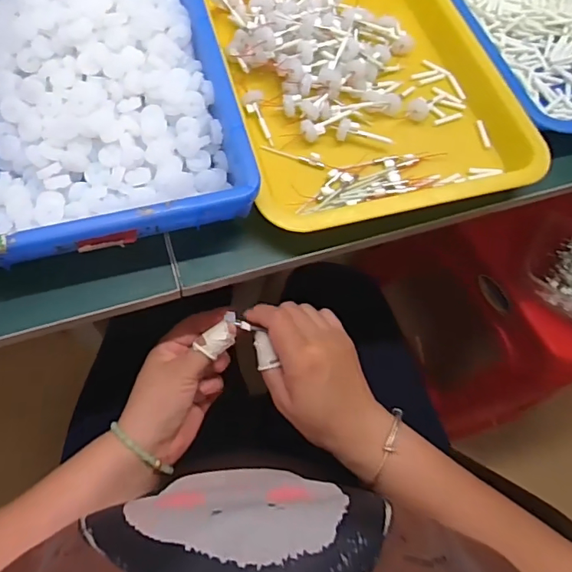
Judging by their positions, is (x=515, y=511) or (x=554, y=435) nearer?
(x=515, y=511)

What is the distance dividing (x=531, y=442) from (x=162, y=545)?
5.159 ft

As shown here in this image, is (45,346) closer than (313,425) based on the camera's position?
No

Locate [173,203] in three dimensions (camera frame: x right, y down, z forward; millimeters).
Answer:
(-81, -60, 338)

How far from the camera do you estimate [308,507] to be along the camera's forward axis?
0.343 m

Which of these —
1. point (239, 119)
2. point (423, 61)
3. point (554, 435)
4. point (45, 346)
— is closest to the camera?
point (239, 119)

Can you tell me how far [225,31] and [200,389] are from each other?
1.133ft

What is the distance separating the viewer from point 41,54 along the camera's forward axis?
386 millimetres

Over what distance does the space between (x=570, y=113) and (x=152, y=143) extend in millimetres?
390

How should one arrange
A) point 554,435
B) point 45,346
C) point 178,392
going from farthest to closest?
point 554,435
point 45,346
point 178,392

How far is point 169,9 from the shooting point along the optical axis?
408 mm

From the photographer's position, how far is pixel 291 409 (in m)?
0.423

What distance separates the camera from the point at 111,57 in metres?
0.386

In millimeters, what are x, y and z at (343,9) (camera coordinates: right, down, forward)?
(56, -273, 454)

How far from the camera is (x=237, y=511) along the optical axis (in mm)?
331

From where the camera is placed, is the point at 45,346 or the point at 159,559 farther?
the point at 45,346

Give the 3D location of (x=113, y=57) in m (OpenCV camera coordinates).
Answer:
(-0.151, -0.200, 0.387)

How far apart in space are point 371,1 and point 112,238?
394 mm

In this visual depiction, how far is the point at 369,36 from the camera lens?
0.484 meters

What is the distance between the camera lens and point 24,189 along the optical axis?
35.8cm

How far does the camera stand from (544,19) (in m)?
0.517

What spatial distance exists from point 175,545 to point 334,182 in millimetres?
286

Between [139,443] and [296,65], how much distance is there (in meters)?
0.344
